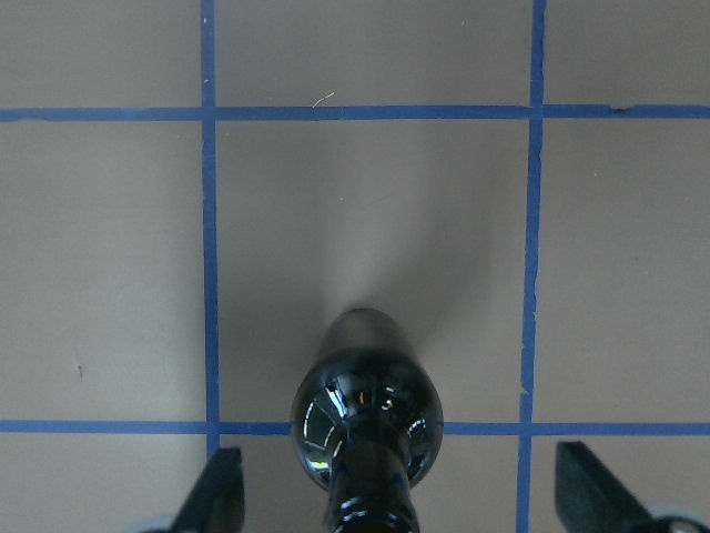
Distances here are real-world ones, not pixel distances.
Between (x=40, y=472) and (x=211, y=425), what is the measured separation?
14.3 centimetres

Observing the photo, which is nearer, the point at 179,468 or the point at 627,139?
the point at 627,139

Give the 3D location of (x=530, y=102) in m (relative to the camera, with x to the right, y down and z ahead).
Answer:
(0.124, -0.117, 0.375)

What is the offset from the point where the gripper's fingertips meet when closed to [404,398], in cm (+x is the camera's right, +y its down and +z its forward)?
(0.8, 0.0, 6.7)

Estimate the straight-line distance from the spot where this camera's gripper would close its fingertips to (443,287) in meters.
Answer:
0.24

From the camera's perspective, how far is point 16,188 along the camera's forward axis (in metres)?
0.39

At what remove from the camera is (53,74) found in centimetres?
37.8

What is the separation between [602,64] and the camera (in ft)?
1.22

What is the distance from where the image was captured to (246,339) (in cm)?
39.2

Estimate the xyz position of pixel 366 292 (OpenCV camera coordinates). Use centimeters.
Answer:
(0.4, 2.2, 38.7)

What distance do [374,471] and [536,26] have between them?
0.33m

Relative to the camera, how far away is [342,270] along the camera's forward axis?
1.268ft

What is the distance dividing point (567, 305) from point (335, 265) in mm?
177

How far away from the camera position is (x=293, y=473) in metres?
0.40

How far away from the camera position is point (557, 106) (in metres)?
0.37

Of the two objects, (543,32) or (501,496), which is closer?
(543,32)

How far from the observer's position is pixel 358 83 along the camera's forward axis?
37.5cm

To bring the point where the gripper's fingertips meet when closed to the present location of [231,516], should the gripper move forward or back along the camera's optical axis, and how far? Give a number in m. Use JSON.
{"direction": "back", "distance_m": 0.027}

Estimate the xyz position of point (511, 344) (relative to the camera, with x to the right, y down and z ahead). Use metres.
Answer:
(0.114, 0.062, 0.389)

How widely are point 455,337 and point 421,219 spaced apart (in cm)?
9.3

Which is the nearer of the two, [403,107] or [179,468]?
[403,107]

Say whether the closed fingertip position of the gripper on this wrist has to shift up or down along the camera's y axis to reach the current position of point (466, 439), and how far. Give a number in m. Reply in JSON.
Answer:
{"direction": "down", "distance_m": 0.075}

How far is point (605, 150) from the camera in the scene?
37.6 centimetres

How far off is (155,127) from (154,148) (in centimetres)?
1.5

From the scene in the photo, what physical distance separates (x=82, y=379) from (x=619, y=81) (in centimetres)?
46.2
